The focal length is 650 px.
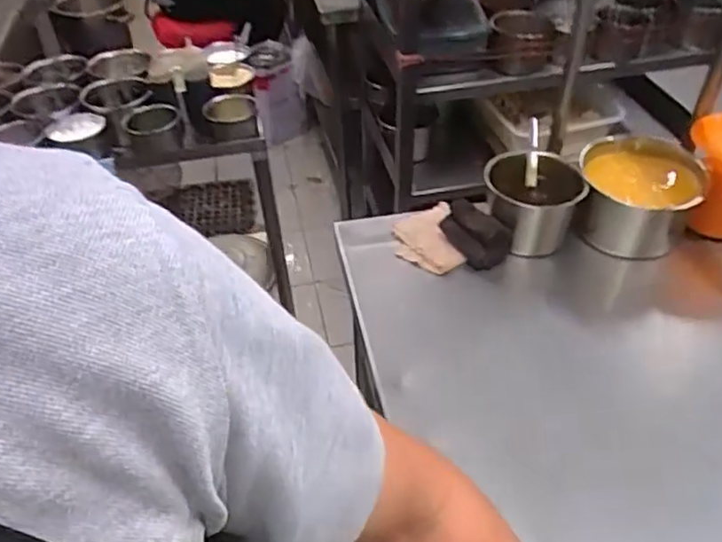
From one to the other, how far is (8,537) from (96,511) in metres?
0.024

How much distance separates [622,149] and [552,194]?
5.44 inches

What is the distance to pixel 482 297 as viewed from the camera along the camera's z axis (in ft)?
3.450

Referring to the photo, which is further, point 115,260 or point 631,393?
point 631,393

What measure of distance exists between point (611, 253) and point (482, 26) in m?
0.904

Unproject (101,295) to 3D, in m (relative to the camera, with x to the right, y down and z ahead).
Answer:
(-0.071, 0.007, 0.179)

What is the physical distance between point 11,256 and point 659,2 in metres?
1.912

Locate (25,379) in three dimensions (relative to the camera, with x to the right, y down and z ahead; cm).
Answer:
(-8.5, 2.8, 16.6)

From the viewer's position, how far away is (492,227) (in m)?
1.067

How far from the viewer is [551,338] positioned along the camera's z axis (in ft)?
3.288

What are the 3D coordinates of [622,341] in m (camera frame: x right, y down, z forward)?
(0.392, 0.107, 0.975)

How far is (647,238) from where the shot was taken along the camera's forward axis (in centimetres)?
105.4

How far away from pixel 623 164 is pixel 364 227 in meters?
0.454

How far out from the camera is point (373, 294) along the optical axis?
42.58 inches

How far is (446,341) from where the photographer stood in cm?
102.2

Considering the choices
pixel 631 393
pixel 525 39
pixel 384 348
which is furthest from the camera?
pixel 525 39

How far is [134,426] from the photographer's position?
0.187 meters

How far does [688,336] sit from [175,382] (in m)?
0.927

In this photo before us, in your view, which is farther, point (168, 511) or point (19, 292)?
point (168, 511)

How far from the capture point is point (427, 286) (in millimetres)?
1066

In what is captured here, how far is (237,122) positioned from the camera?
1.494m

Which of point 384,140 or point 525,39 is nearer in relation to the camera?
point 525,39

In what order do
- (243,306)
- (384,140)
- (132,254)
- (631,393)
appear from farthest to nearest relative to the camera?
(384,140), (631,393), (243,306), (132,254)
